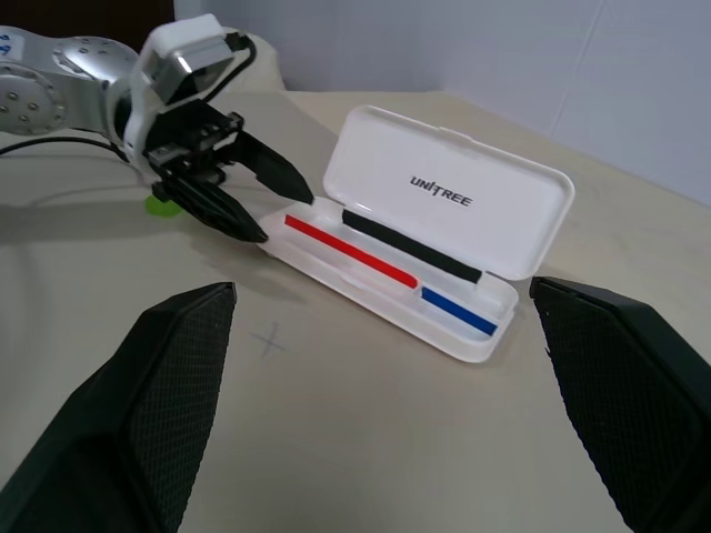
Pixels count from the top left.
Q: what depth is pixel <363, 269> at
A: It's roughly 12.6 in from the lens.
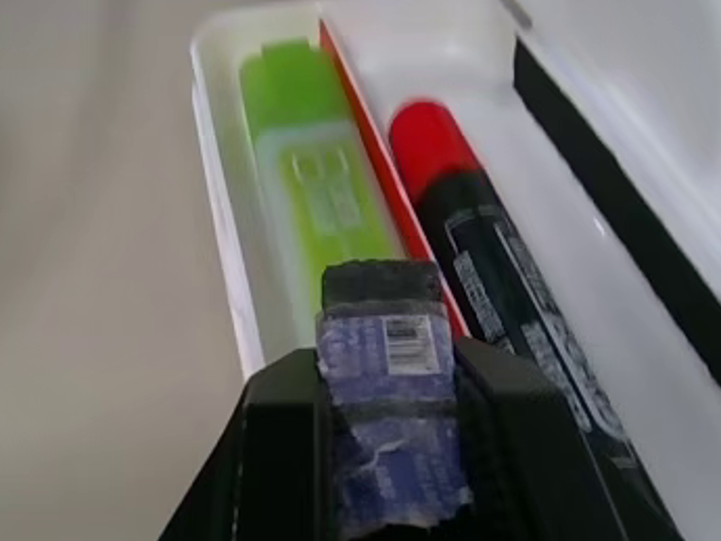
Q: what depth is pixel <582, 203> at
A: It's roughly 8.1 in from the lens.
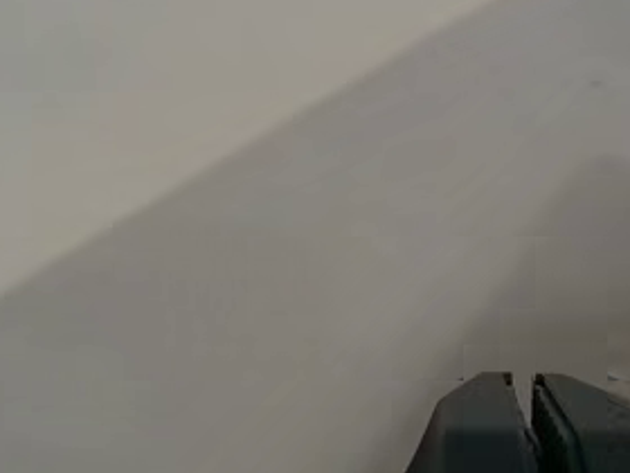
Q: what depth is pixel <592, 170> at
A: It's roughly 10.0 in from the lens.
